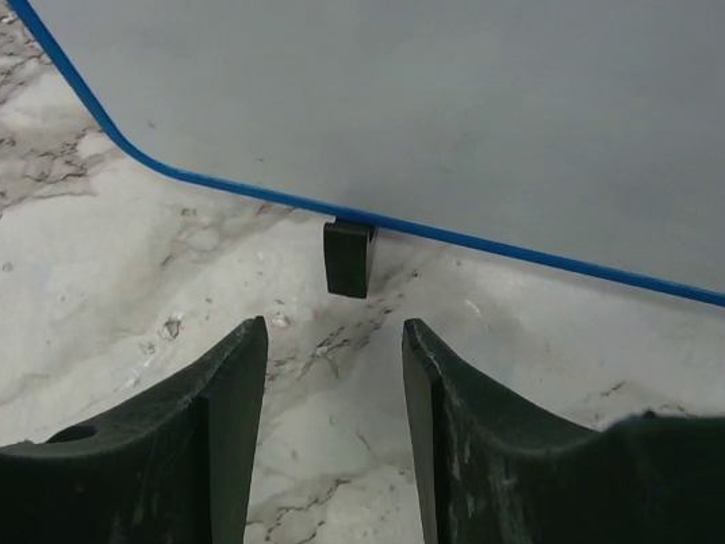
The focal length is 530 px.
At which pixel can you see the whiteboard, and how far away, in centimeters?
(457, 71), 10.1 centimeters

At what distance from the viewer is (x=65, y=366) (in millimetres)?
201

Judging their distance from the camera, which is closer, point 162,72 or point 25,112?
point 162,72

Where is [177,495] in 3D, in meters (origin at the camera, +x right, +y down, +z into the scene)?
(-0.027, 0.033, 0.078)

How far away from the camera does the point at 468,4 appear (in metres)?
0.09

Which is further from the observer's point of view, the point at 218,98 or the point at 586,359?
the point at 586,359

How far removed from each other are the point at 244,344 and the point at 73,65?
3.36 inches

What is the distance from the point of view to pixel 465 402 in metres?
0.09

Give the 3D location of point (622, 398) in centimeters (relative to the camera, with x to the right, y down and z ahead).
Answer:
(8.4, 4.1, 17.1)

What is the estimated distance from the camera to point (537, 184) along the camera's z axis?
125 millimetres

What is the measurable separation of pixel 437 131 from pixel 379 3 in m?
0.03

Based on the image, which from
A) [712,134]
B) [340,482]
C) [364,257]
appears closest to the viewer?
[712,134]

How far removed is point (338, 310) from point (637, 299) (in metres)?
0.10

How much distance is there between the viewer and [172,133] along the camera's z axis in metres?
0.15

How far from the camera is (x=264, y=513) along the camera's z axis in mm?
187

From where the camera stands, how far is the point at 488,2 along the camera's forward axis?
0.09m

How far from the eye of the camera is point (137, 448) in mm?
64

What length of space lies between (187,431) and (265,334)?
73mm
